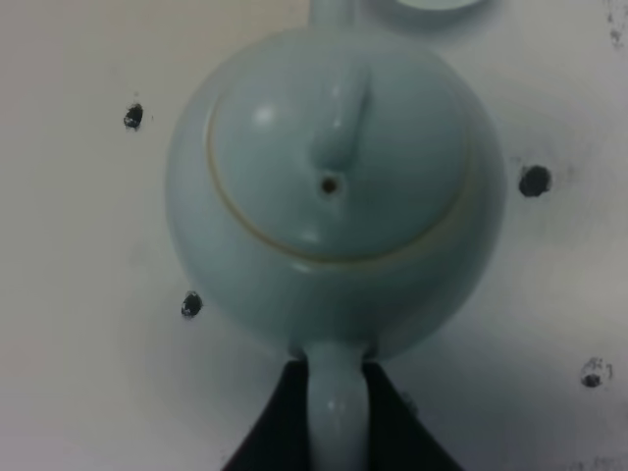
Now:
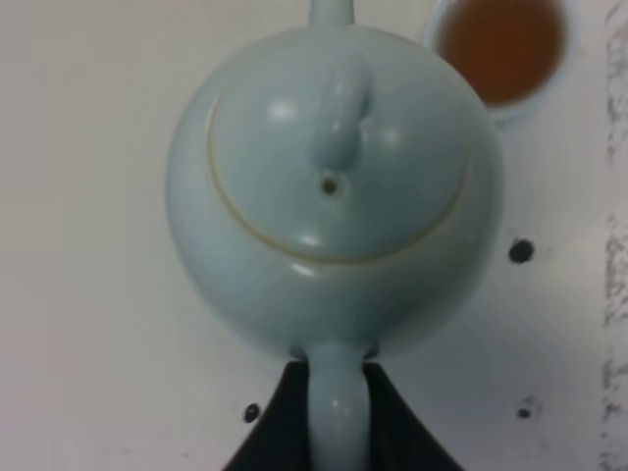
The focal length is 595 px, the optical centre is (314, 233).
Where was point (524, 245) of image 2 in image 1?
[538, 171]
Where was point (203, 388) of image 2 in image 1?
[171, 442]
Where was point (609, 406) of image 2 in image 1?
out of view
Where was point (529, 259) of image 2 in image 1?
[546, 189]
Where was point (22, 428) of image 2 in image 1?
out of view
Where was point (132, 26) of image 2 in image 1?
[13, 15]
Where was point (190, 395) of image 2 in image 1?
[157, 455]
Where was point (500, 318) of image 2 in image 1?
[527, 274]
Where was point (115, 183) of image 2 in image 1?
[22, 209]
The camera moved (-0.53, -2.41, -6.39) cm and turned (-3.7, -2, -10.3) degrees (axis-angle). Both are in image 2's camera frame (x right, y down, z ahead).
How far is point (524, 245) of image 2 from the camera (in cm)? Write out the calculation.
Match in image 1: (538, 171)
Lens distortion: small
Corrected for the turn = (538, 171) rotated by (3.7, 2, 10.3) degrees = (575, 175)
Disparity in y = 175 - 245 = -70 px
Pixels from centre = 175 - 233 = -58 px
Depth = (focal length × move down - pixels from centre × move ahead) / disparity = (595 × (-2.41) - (-58) × (-6.39)) / (-70) = (-1433.95 - 370.62) / (-70) = -1804.57 / (-70) = 25.8 cm
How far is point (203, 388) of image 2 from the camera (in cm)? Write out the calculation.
Match in image 1: (171, 442)
Lens distortion: small
Corrected for the turn = (171, 442) rotated by (3.7, 2, 10.3) degrees = (165, 372)
Disparity in x = 165 - 203 = -38 px
Pixels from centre = 165 - 314 = -149 px
Depth = (focal length × move right - pixels from centre × move ahead) / disparity = (595 × (-0.53) - (-149) × (-6.39)) / (-38) = (-315.35 - 952.11) / (-38) = -1267.46 / (-38) = 33.4 cm
